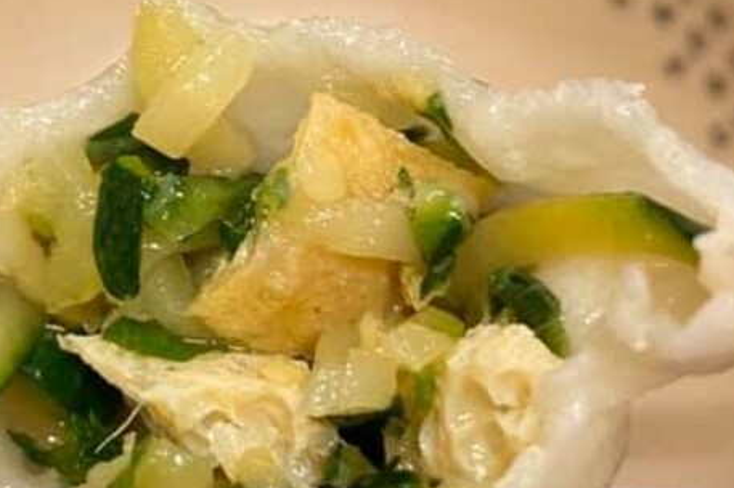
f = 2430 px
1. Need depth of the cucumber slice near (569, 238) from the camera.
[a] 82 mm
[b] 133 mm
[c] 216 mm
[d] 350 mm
b
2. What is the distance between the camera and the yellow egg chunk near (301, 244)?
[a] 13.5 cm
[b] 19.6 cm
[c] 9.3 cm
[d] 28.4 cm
a
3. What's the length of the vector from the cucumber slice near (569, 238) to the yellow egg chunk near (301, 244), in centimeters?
1.5 cm.
